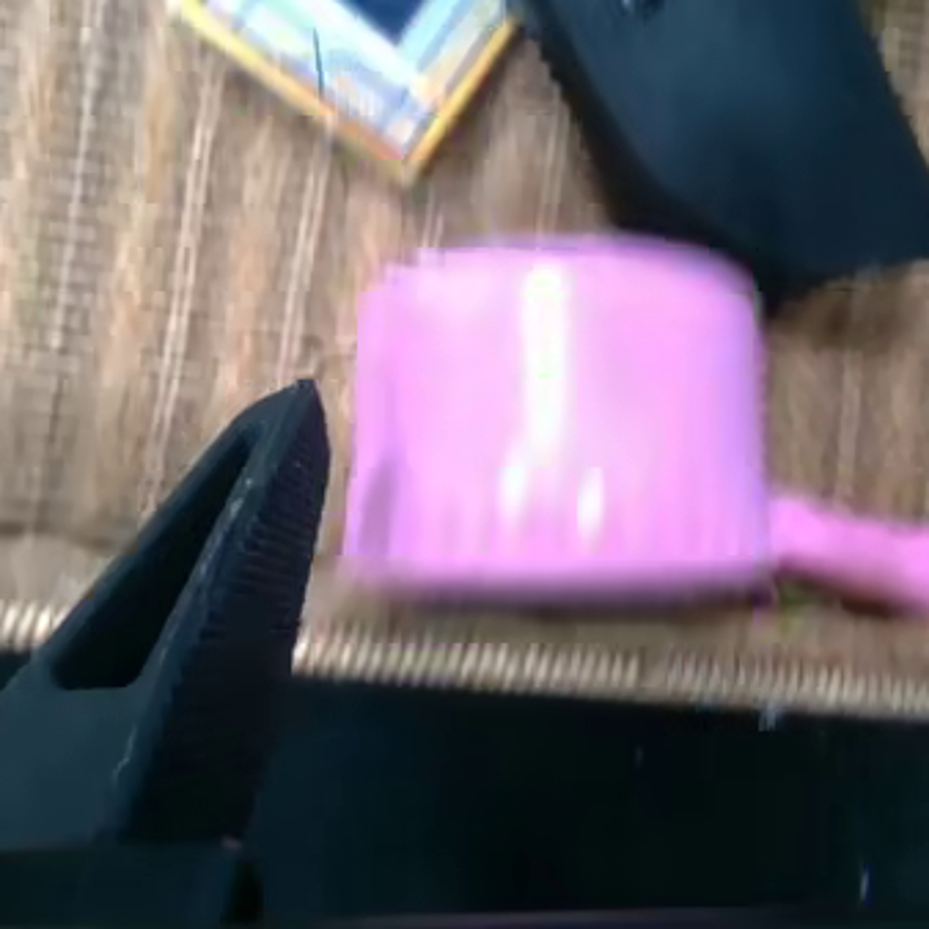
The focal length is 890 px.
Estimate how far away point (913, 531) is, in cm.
22.0
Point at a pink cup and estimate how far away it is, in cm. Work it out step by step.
Location: (556, 421)
Edges: (657, 601), (666, 244)
Size in the image = sqrt((666 - 657)**2 + (601 - 244)**2) = 357 px
True size ~ 6.1 cm
Depth = focal length * true size / size in the image = 890 * 6.1 / 357 = 15.2 cm
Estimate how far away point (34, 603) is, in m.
0.160
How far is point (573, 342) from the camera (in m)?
0.148
